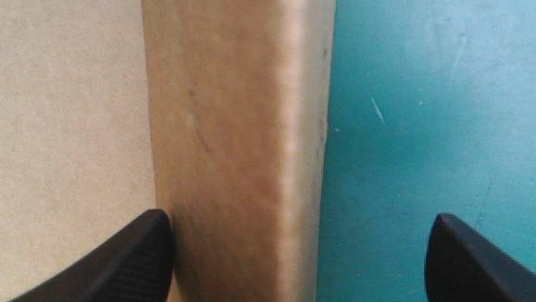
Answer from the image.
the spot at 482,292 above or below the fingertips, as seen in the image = below
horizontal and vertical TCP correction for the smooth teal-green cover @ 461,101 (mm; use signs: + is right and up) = 54, 26
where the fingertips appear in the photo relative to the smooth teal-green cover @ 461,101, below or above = below
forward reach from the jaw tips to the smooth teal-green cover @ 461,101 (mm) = 43
